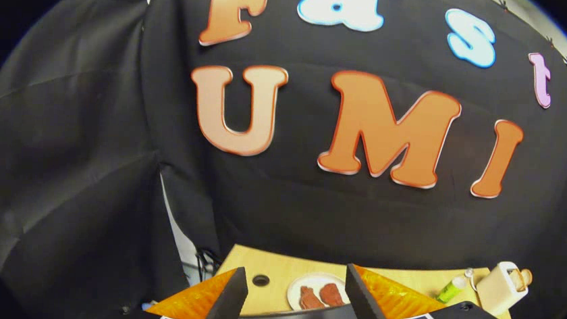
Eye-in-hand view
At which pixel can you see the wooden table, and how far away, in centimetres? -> (x=271, y=269), 64.0 cm
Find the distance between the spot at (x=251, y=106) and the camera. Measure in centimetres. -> About 67.3 cm
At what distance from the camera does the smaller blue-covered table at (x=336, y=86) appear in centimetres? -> No smaller blue-covered table visible
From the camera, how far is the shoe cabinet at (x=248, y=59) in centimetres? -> Not found
